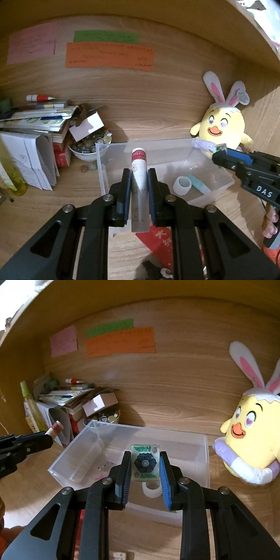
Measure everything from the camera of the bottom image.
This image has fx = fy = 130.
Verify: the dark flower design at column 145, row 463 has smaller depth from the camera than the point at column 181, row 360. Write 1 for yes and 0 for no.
1
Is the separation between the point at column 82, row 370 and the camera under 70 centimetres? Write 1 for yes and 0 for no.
1
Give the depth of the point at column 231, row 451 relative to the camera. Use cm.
18.4 centimetres
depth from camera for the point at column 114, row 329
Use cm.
27.3 centimetres
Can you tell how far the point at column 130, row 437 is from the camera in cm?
29.3 centimetres
